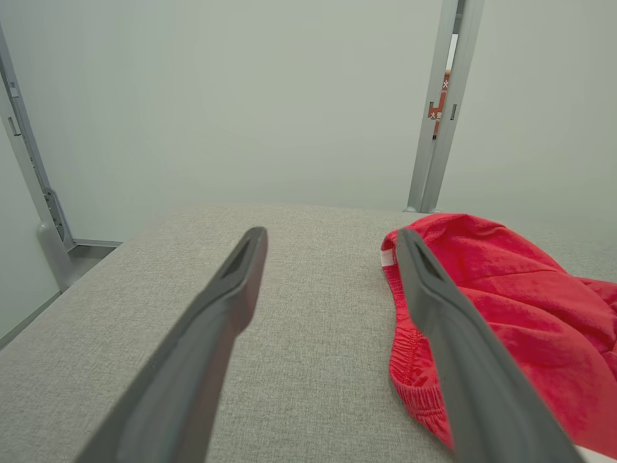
* **nearest pick (the point at (132, 191), the point at (164, 222)):** point at (164, 222)
* **closest between the point at (517, 290) and the point at (244, 282):** point at (244, 282)
* **Distance (the point at (517, 290), the point at (177, 62)) (centimetres):** 76.1
* **closest between the point at (186, 76) and the point at (537, 289):** point at (537, 289)
* **the point at (177, 62) range from camera (centimetres):** 68.2
